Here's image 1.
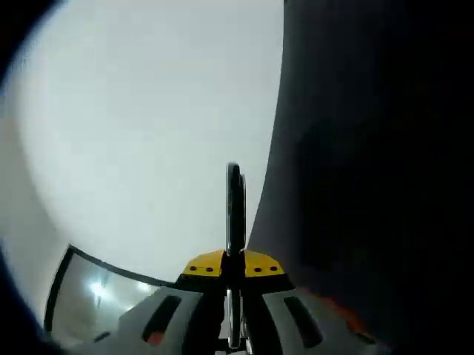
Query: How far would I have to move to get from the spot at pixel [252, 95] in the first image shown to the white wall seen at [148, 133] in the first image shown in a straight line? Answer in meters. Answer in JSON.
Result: {"estimate_m": 0.282}
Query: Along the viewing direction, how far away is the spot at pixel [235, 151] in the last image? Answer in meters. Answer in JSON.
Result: {"estimate_m": 0.407}
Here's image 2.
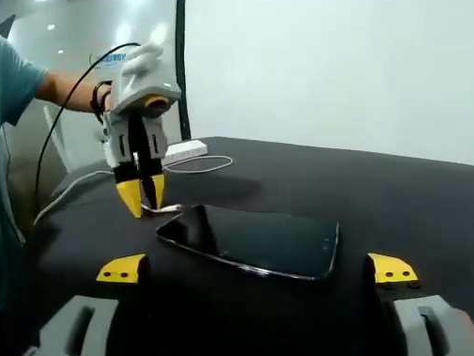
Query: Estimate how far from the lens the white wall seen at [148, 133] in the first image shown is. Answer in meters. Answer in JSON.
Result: {"estimate_m": 0.359}
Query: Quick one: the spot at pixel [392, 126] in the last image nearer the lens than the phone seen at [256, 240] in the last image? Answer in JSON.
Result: {"estimate": false}
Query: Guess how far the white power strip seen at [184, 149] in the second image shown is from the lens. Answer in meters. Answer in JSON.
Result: {"estimate_m": 0.514}
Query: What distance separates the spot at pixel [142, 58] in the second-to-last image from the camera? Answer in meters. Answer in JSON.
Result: {"estimate_m": 0.249}
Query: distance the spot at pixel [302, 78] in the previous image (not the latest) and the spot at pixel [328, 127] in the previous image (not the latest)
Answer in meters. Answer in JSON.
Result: {"estimate_m": 0.114}
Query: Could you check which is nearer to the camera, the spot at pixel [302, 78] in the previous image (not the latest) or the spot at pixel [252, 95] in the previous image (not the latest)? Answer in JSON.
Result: {"estimate": "spot at pixel [302, 78] in the previous image (not the latest)"}
